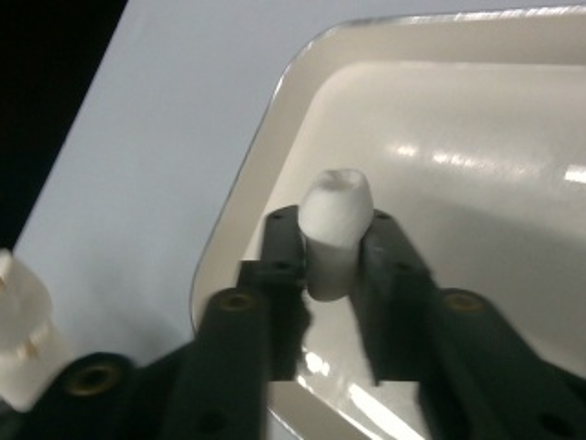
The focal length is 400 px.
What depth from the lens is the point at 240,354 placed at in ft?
0.191

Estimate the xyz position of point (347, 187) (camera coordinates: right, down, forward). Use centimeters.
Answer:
(1.2, -0.7, 8.9)

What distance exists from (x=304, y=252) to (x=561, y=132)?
0.091 m

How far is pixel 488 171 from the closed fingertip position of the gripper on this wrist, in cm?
6.4

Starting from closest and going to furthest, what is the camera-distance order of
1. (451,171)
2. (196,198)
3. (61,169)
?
(451,171) → (196,198) → (61,169)

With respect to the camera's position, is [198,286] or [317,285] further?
[198,286]

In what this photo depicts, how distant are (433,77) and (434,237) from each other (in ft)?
0.208

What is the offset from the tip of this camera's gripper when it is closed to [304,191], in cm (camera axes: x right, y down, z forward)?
(-0.2, -1.9, 6.5)

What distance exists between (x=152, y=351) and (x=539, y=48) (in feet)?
0.708

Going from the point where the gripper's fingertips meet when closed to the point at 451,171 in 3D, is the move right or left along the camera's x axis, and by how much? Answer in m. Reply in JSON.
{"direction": "right", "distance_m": 0.048}

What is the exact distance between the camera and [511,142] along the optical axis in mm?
129

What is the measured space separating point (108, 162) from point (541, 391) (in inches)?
12.76

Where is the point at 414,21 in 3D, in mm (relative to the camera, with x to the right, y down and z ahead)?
(45, -73, 146)

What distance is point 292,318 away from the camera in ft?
0.258

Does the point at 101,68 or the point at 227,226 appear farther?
the point at 101,68

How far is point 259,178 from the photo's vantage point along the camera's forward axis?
0.186 m

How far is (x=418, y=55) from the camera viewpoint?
0.157 metres

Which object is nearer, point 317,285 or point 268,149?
point 317,285

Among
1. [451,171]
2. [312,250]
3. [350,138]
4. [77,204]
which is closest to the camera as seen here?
[312,250]

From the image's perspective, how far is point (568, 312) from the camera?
10.8 centimetres

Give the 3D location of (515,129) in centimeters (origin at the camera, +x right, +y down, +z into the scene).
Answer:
(7.2, -2.9, 13.0)

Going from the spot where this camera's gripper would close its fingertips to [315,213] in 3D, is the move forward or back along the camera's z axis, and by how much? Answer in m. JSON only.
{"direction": "back", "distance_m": 0.022}

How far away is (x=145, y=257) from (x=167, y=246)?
0.071 ft

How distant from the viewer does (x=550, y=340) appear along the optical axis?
0.356ft

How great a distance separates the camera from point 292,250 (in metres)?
0.087

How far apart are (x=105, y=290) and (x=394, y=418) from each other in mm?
206

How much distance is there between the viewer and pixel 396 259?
0.263ft
